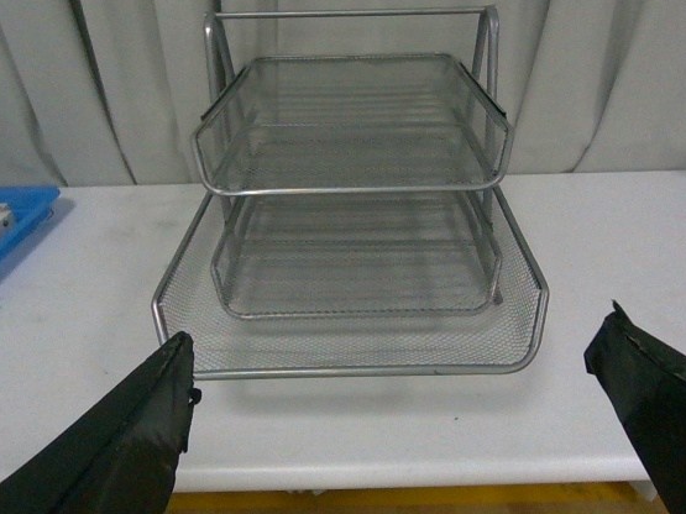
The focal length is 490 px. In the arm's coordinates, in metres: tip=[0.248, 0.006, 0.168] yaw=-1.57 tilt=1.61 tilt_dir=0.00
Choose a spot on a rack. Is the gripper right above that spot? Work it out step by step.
Rack: at (347, 187)
Going straight down, the gripper lands: below the image
Offset right in the image ≈ -0.001 m
Offset up in the image ≈ 0.242 m
Image right, in the arm's axes = (cos(yaw), sin(yaw)) = (cos(-1.57), sin(-1.57)) = (0.001, -1.000)
Image up, in the arm's axes = (-sin(yaw), cos(yaw)) = (1.000, 0.001)
Move = offset right × image right + offset up × image up = -0.001 × (0.001, -1.000) + 0.242 × (1.000, 0.001) = (0.242, 0.001) m
New position = tip + move = (0.248, 0.006) + (0.242, 0.001) = (0.490, 0.007) m
Distance to move = √(0.242² + 0.001²) = 0.242 m
Lined up (within 0.02 m)? 0.242 ≥ 0.02, so no
